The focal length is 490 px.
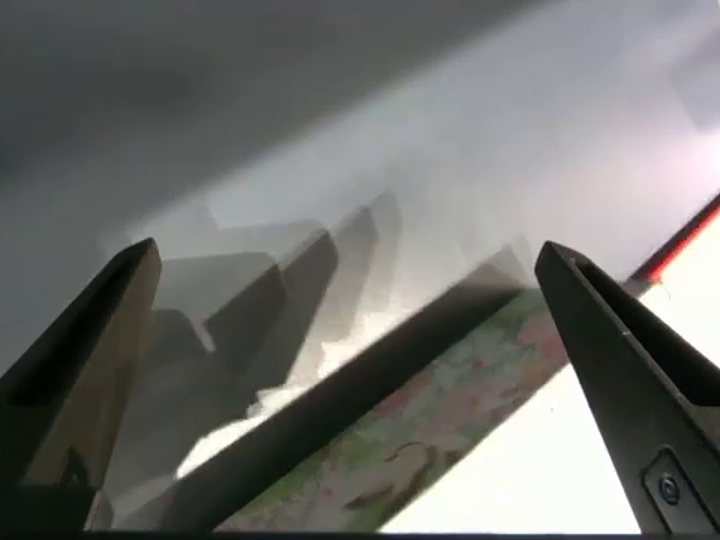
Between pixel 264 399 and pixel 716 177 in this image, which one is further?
pixel 716 177

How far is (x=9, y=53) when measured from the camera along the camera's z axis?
14.9 cm

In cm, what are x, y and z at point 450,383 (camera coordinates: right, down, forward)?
(3.1, 3.9, 17.4)

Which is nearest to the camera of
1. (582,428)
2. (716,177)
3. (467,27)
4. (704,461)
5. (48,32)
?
(704,461)

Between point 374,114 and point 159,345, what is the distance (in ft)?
0.390

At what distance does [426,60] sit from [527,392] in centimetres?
13.8

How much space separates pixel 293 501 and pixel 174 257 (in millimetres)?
89

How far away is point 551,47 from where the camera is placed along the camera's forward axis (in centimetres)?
23.6

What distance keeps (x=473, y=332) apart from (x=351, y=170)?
0.081 m

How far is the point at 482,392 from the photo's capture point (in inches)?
6.30

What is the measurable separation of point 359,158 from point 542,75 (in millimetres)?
100

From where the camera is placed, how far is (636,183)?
0.248m

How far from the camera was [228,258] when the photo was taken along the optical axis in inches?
6.67

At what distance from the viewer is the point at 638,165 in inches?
9.79

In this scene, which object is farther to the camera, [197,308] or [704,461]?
[197,308]

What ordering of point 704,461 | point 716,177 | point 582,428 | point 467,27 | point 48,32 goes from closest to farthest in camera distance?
point 704,461 → point 48,32 → point 582,428 → point 467,27 → point 716,177

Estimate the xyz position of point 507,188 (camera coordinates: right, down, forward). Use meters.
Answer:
(0.062, -0.034, 0.216)

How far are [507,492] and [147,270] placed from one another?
0.465 feet

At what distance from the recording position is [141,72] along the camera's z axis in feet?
0.541

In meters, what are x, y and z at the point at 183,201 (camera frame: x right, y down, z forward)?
(-0.061, -0.023, 0.166)

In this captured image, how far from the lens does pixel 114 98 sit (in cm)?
16.0

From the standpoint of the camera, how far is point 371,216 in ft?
0.632

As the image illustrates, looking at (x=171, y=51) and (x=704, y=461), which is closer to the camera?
(x=704, y=461)
